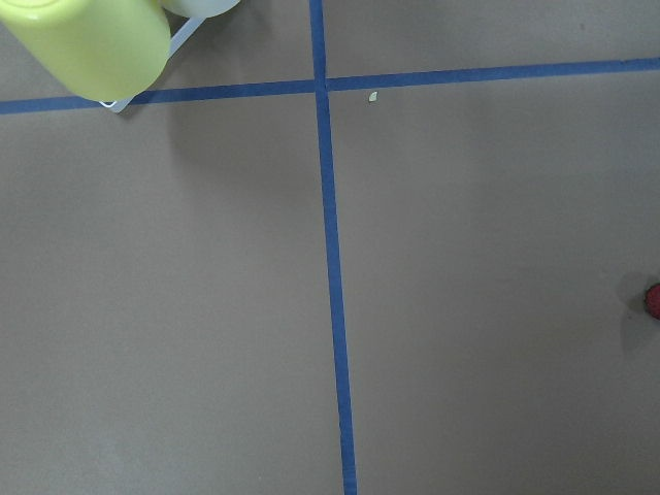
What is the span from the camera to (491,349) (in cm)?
36.6

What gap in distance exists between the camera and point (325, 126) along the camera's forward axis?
0.366 metres

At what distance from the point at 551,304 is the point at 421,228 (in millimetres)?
115

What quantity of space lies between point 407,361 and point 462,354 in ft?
0.138

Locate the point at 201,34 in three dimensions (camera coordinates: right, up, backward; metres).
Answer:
(-0.098, 0.165, -0.366)

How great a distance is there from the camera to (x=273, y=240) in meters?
0.365

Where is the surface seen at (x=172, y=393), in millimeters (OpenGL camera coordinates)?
(-119, -108, -362)

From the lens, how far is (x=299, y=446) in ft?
1.192

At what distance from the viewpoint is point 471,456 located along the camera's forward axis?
14.37 inches

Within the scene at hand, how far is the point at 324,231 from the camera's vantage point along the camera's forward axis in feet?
1.199

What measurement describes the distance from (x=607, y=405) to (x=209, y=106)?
1.249 feet

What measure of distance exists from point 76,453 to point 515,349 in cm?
34.1

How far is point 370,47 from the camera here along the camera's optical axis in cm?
36.7

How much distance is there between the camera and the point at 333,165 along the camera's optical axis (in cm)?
36.6

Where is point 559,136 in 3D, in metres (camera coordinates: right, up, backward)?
(0.176, 0.087, -0.368)

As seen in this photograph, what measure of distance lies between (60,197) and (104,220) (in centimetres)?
3.8

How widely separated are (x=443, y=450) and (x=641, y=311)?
18.5 centimetres

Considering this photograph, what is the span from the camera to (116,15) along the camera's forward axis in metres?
0.240
